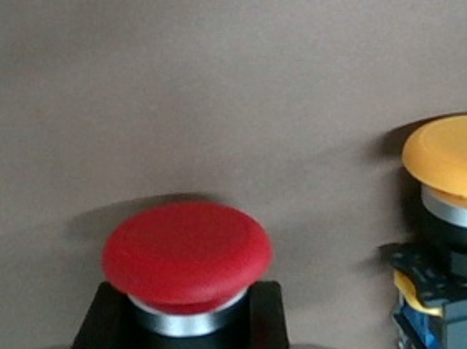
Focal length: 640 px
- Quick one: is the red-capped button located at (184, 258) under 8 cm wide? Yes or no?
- Yes.
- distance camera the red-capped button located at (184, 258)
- Roughly 14.0 cm.
